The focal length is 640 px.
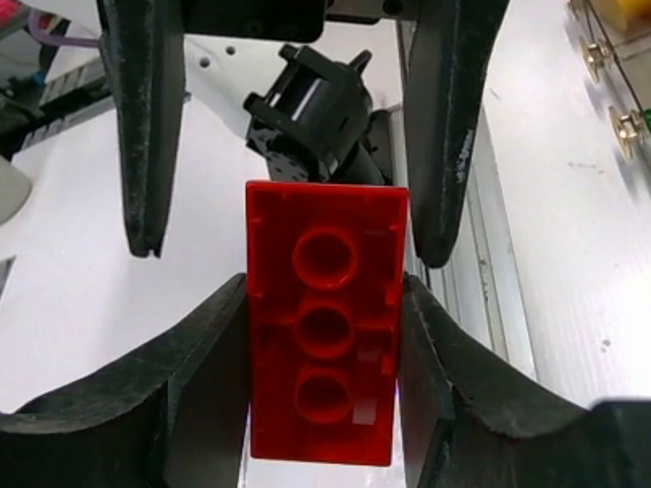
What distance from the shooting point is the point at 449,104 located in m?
0.126

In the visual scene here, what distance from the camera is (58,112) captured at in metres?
0.982

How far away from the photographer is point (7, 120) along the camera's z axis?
8.267ft

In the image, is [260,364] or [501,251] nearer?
[260,364]

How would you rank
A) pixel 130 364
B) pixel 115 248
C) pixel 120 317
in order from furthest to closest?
1. pixel 115 248
2. pixel 120 317
3. pixel 130 364

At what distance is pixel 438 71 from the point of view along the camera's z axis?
0.423 feet

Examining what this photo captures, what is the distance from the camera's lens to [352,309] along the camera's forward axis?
0.423 feet

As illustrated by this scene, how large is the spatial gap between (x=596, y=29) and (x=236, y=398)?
0.430 meters

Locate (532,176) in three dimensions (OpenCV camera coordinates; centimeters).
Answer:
(15.9, -5.1, 47.8)

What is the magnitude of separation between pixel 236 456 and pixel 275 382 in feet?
0.066

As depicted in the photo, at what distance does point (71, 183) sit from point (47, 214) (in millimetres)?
48

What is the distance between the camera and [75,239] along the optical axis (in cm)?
73.3

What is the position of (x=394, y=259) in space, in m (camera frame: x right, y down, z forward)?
(0.014, 0.003, 0.125)

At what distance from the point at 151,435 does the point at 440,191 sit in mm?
77

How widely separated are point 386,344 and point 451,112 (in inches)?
1.93

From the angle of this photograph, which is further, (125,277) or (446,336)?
(125,277)

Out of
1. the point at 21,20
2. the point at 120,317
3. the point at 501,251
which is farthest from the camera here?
the point at 21,20

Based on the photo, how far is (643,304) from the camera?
38.7 centimetres

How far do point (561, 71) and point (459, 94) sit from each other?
0.444 m

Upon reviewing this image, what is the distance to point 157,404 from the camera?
0.258ft

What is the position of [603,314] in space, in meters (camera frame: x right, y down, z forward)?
(0.176, 0.044, 0.397)

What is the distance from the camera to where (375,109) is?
60.0 centimetres

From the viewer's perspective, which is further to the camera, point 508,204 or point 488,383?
point 508,204
